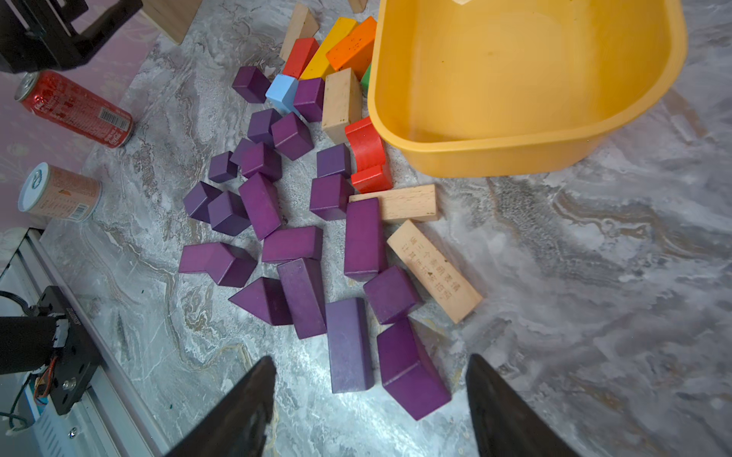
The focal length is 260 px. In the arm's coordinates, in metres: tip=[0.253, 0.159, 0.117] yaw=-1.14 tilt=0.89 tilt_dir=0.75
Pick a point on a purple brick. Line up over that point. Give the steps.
Purple brick: at (413, 383)
Going straight down, the gripper lands at: (412, 353)
Error right in the image ≈ -0.001 m
Error up in the image ≈ -0.017 m
Image right, in the arm's axes = (cos(yaw), sin(yaw)) = (cos(-1.14), sin(-1.14)) = (0.418, -0.909)
Image up, in the arm's axes = (-sin(yaw), cos(yaw)) = (0.909, 0.418)
Move = error right * image right + error up * image up = -0.001 * (0.418, -0.909) + (-0.017) * (0.909, 0.418) = (-0.016, -0.006) m
New position = tip + move = (0.253, 0.159) + (-0.016, -0.006) = (0.237, 0.153) m
Distance to move = sqrt((-0.016)^2 + (-0.006)^2) = 0.017 m
Already lined up (within 0.02 m)? 0.017 < 0.02, so yes
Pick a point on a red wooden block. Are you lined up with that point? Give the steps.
Red wooden block: at (372, 179)
Going straight down, the gripper lands at: (412, 353)
Error right in the image ≈ -0.025 m
Error up in the image ≈ 0.122 m
Image right, in the arm's axes = (cos(yaw), sin(yaw)) = (cos(-1.14), sin(-1.14)) = (0.418, -0.909)
Image up, in the arm's axes = (-sin(yaw), cos(yaw)) = (0.909, 0.418)
Move = error right * image right + error up * image up = -0.025 * (0.418, -0.909) + 0.122 * (0.909, 0.418) = (0.100, 0.074) m
New position = tip + move = (0.253, 0.159) + (0.100, 0.074) = (0.353, 0.233) m
Distance to move = sqrt(0.100^2 + 0.074^2) = 0.124 m
Lined up (within 0.02 m)? 0.124 >= 0.02, so no
